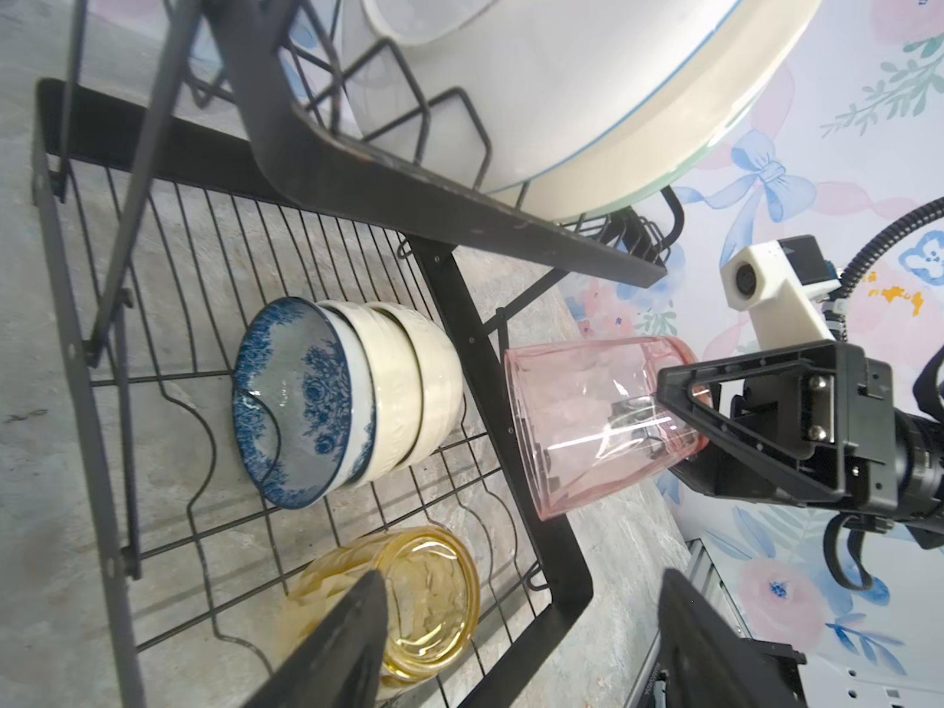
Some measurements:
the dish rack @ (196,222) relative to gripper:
Left 10 inches; up 2 inches; forward 11 inches
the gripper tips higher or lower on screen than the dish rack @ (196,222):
Lower
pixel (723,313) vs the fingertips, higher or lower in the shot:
Higher
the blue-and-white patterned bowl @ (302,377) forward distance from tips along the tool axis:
7 inches
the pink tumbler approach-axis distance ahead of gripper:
4 inches
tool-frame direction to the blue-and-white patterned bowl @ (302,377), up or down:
Down
